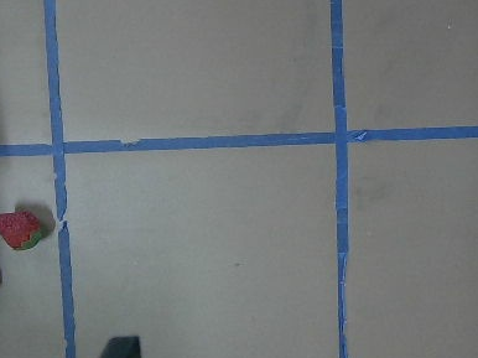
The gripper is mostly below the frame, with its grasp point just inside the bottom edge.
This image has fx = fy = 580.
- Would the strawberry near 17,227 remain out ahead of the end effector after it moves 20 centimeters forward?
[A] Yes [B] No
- [A]
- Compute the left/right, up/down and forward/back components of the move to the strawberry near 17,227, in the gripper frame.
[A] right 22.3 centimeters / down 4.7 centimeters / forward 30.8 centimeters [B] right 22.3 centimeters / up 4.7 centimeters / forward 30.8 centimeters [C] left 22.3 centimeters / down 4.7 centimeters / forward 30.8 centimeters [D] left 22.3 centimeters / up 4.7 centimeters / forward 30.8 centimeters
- [C]
